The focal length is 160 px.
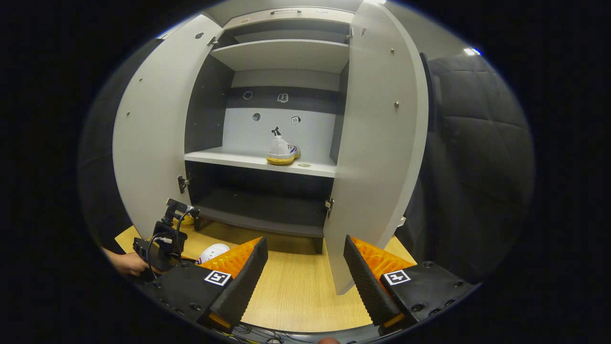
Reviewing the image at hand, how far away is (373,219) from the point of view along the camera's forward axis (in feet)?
0.554

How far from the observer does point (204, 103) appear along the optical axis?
0.407 m

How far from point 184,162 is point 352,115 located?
504 millimetres

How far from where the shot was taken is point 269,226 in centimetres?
41.8

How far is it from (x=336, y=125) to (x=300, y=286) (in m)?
0.622

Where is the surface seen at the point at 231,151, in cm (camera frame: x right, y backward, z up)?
(-29.1, -52.6, 10.5)

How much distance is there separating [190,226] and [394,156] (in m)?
0.684

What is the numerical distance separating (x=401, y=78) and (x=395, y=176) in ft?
0.422

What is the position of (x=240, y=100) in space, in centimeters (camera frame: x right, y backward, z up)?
(-30.1, -56.5, 38.6)

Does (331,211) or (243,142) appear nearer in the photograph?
(331,211)

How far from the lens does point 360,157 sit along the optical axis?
9.33 inches

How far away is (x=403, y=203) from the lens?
0.128 metres

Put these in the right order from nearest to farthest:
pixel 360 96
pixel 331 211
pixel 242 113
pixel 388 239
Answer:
pixel 388 239 → pixel 360 96 → pixel 331 211 → pixel 242 113

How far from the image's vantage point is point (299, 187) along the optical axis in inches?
26.46

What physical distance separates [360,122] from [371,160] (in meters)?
0.095

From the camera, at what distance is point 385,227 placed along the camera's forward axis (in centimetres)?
14.0

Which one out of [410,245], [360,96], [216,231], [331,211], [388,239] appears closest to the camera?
[388,239]

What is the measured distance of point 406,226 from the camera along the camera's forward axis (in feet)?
2.734

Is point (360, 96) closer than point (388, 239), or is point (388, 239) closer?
point (388, 239)

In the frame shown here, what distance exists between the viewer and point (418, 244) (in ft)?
2.262

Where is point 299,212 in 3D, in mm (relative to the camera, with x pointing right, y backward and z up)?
(-29, -518, -147)

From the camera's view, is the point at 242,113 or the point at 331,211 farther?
the point at 242,113

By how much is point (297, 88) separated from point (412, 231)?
1.147 m
